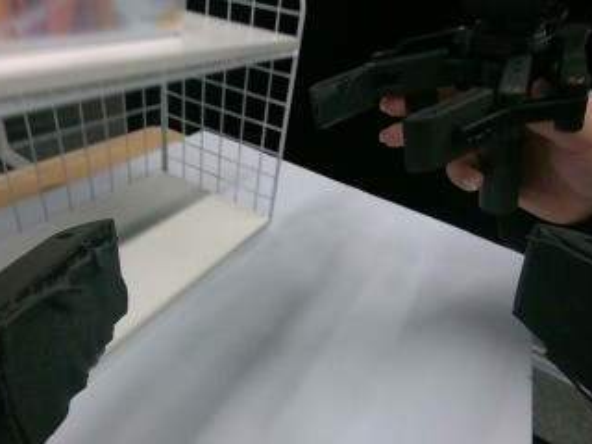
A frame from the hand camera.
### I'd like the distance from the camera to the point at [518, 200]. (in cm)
Around 27.2 cm.

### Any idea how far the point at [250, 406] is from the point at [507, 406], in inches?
Around 7.7 in.

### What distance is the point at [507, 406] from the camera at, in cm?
Around 30.7 cm.

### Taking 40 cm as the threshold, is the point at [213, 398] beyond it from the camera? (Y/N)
N.

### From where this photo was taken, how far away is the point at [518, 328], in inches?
Around 15.0 in.

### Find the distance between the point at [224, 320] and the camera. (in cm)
Around 32.4 cm.

